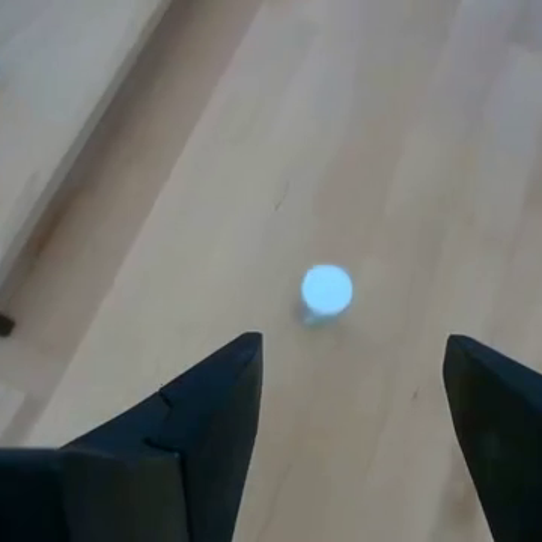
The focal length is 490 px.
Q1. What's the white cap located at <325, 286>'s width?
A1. roughly 2.6 cm

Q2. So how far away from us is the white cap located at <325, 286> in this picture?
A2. roughly 25.3 cm

